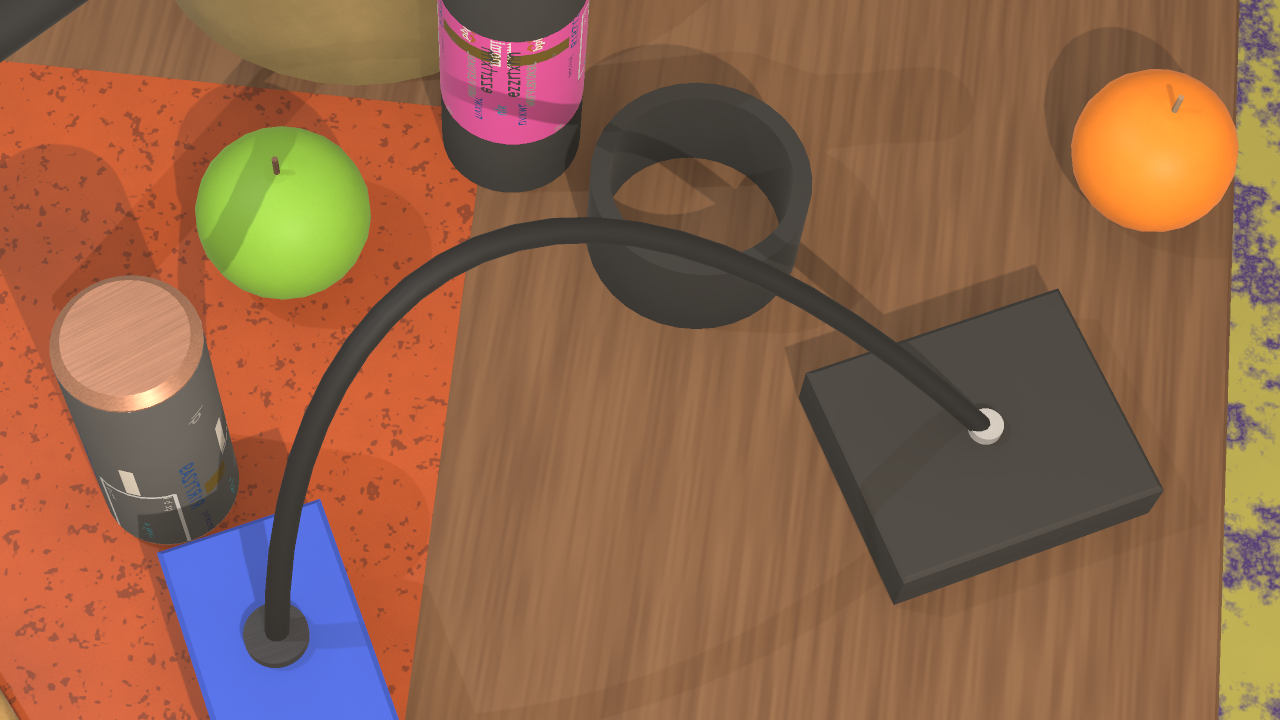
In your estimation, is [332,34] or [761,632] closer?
[761,632]

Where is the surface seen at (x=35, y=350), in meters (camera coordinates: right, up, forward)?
(-0.248, 0.004, 0.930)

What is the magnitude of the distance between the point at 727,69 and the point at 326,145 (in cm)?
19.5

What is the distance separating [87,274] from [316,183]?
117 millimetres

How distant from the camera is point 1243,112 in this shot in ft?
6.734

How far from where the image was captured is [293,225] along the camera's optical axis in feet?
2.936

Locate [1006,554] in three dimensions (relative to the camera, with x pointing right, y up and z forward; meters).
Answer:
(0.145, -0.077, 0.899)

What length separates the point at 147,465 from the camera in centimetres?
82.2

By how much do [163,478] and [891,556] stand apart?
0.918 feet

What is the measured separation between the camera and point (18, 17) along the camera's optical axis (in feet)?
2.780

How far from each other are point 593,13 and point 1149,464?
1.047ft

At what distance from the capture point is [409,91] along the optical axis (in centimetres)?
99.5

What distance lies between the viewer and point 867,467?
898 millimetres

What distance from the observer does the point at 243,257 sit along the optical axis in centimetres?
90.1

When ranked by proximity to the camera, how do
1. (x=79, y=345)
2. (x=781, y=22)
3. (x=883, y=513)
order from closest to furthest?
(x=79, y=345) → (x=883, y=513) → (x=781, y=22)

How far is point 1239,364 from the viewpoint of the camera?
6.363 feet

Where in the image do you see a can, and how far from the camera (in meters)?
(147,407), 0.780 meters

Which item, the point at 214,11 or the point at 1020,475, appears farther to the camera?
the point at 214,11
